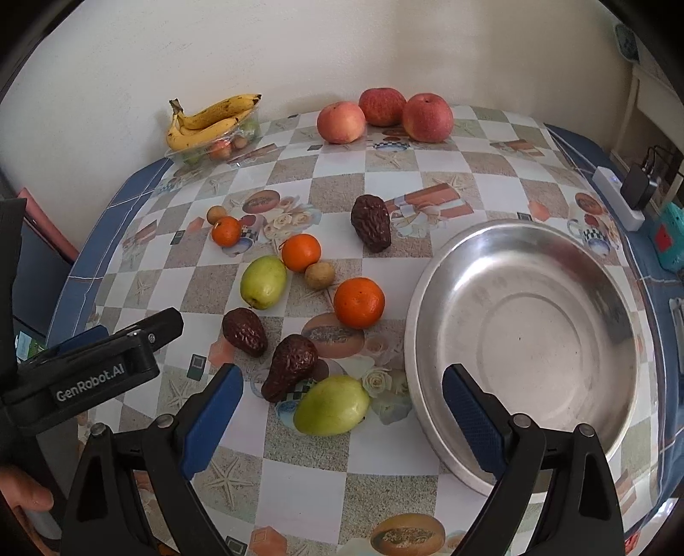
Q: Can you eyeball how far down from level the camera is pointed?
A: 57 deg
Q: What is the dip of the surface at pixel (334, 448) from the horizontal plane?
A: 0 deg
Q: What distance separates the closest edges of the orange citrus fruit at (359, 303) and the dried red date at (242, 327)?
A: 0.063 m
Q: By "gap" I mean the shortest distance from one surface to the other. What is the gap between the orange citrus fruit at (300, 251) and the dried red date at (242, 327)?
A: 0.052 m
